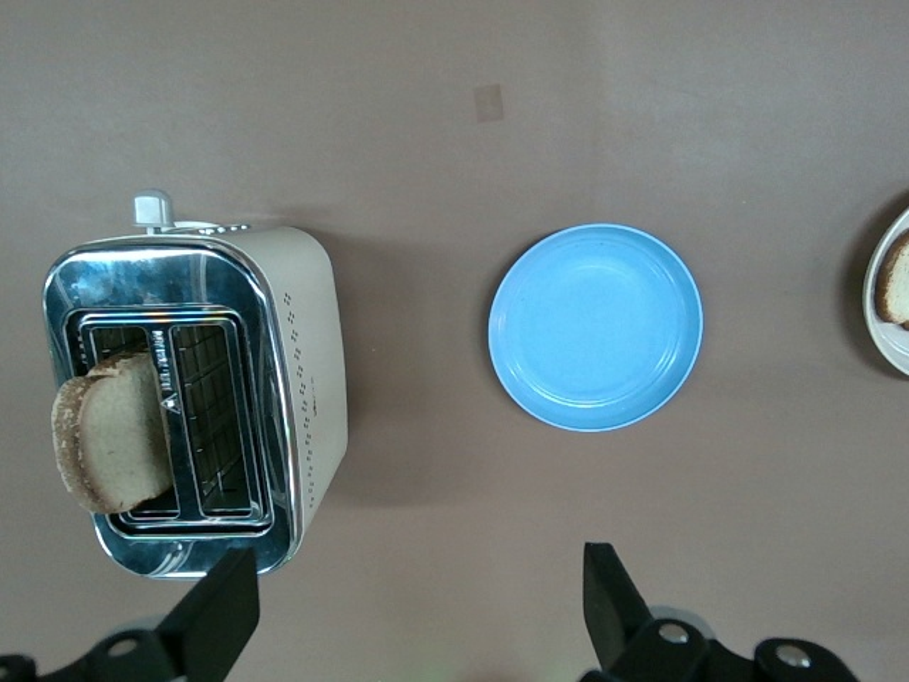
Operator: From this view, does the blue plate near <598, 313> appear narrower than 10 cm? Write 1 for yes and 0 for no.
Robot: 0
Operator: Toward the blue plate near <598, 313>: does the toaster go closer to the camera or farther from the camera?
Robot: Farther
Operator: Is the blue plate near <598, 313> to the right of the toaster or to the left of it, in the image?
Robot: Right
